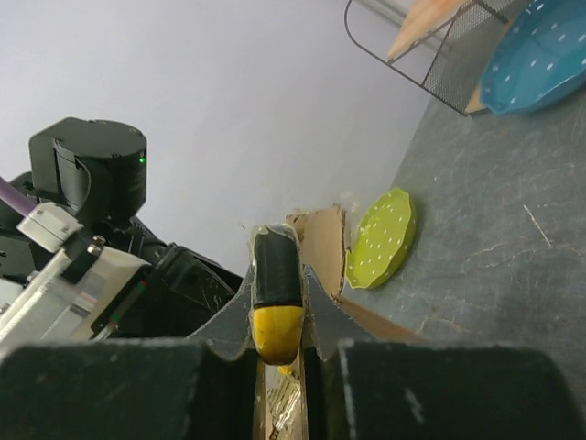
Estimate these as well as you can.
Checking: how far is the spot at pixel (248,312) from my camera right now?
Estimated at 9 centimetres.
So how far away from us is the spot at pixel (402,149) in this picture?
Close to 77 centimetres.
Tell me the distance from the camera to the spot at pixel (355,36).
Somewhere near 76 centimetres.
